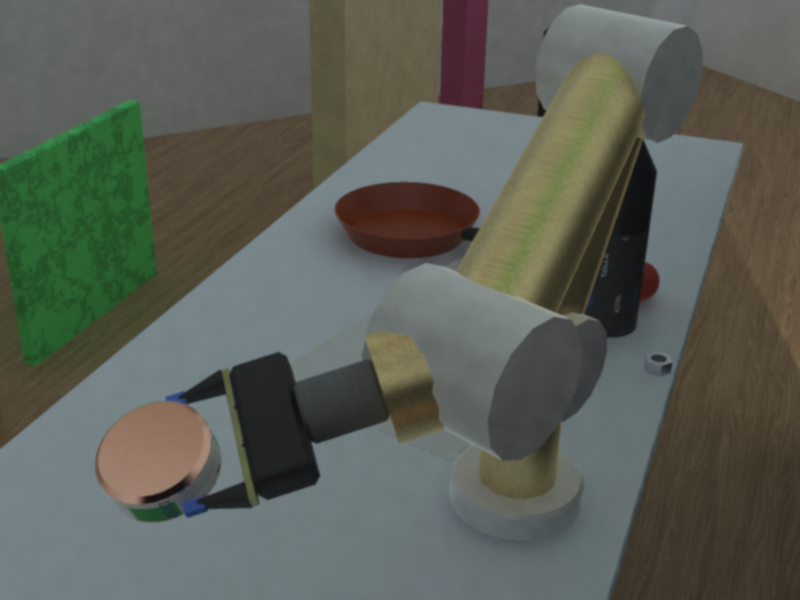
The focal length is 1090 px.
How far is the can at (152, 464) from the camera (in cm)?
74.8
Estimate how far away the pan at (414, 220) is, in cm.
180.6
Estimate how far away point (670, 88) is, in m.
1.017
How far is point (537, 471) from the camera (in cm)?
112.5
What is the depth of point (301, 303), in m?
1.589
